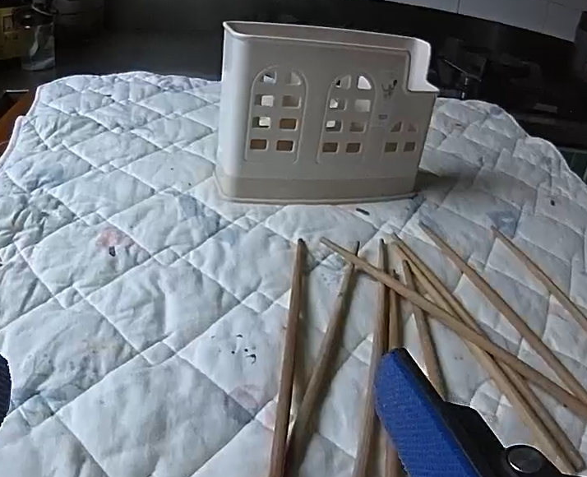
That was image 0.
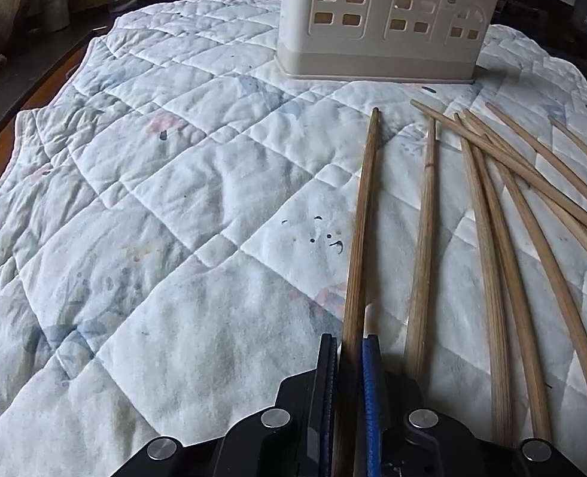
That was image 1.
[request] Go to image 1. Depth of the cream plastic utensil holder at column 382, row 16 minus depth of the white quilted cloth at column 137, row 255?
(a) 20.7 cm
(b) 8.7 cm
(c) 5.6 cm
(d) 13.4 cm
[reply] (b) 8.7 cm
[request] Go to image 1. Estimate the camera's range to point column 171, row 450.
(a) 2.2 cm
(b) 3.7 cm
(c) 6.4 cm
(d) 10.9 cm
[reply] (c) 6.4 cm
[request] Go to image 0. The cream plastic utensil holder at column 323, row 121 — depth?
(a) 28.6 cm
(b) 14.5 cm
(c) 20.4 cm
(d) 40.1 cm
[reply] (d) 40.1 cm
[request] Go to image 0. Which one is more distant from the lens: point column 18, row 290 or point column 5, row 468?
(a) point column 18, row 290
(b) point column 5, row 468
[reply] (a) point column 18, row 290
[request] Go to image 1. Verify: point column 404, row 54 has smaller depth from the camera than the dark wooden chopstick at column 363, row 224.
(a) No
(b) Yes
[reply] (a) No
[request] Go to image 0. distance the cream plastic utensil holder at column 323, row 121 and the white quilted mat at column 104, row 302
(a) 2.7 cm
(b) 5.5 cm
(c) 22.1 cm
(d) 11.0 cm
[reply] (c) 22.1 cm
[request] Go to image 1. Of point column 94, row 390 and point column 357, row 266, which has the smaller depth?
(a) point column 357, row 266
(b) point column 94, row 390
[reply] (b) point column 94, row 390
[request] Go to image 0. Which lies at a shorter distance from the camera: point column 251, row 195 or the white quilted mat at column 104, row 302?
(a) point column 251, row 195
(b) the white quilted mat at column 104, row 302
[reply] (b) the white quilted mat at column 104, row 302
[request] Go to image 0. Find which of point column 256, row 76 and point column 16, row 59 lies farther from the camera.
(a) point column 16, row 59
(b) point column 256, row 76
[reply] (a) point column 16, row 59
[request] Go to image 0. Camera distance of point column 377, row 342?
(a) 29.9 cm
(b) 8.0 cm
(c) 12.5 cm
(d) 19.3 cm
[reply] (a) 29.9 cm
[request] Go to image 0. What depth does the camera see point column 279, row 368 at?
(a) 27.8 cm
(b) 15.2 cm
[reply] (a) 27.8 cm
